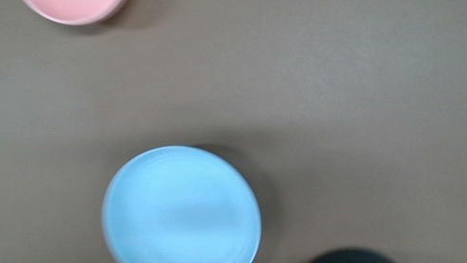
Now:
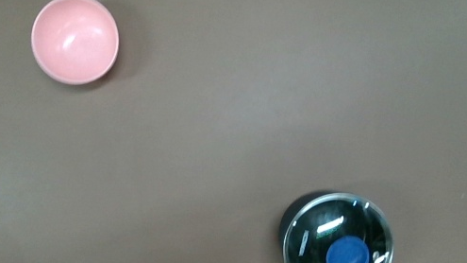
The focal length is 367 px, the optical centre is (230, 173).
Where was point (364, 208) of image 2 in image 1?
out of view
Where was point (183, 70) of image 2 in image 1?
[216, 33]
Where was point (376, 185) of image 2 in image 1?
[450, 262]
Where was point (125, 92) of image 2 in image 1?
[130, 47]
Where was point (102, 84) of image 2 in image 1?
[105, 30]
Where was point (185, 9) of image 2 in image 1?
out of view
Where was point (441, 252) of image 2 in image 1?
out of view
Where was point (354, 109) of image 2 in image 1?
[453, 147]
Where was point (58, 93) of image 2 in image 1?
[43, 29]
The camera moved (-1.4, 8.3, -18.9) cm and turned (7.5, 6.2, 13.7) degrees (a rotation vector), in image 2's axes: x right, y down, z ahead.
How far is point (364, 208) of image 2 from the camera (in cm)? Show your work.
Same point in image 1: out of view, so can't triangulate
Depth by eye ~ 56.9 cm
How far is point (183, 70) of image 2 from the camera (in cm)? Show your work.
Same point in image 1: (216, 33)
Lens distortion: small
Without the rotation = (216, 33) rotated by (-7.5, -6.2, -13.7) degrees = (151, 95)
Disparity in x = 151 - 183 = -32 px
Pixels from centre = 151 - 230 = -79 px
Depth = (focal length * move right - pixels from centre * move ahead) / disparity = (367 * (-1.4) - (-79) * (-18.9)) / (-32) = (-513.8 - 1493.1) / (-32) = -2006.9 / (-32) = 62.7 cm
